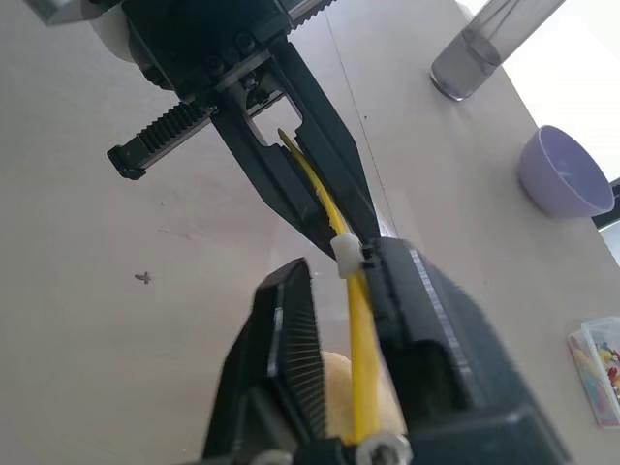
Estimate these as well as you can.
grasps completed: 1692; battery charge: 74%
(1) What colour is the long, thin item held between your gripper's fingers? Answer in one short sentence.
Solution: It is mostly yellow.
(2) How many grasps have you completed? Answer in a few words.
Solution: 1692 grasps
(3) Depth to the spot at (333, 140), please. Report lengths in cm.
Solution: The depth is 12.4 centimetres.
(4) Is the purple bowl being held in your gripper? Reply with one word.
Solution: No
(5) how far away is the spot near (348, 254) from the camera in this shot
Report lengths in cm.
Solution: 9.0 centimetres.
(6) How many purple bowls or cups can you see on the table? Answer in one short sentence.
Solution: I can see one.
